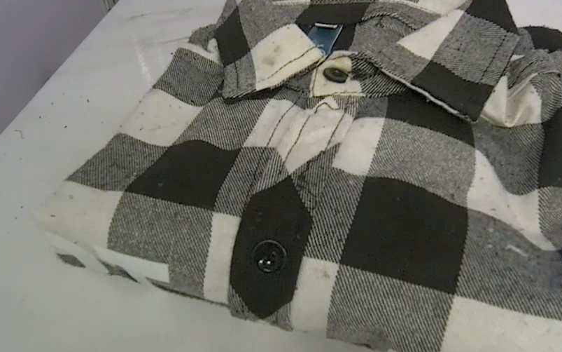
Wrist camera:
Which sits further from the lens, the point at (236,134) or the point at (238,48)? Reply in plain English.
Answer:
Between the point at (238,48) and the point at (236,134), the greater distance from the camera belongs to the point at (238,48).
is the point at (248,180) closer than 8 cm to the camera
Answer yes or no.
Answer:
no
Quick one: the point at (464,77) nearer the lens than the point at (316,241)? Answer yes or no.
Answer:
no
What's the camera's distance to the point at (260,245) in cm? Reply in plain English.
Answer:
From the viewpoint of this photo, the point at (260,245) is 16.6 cm away.
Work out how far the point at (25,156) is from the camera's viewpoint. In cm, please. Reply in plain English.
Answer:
The point at (25,156) appears at a camera distance of 28.0 cm.
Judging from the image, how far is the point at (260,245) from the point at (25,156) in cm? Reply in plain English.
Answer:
The distance from the point at (260,245) to the point at (25,156) is 18.4 cm.
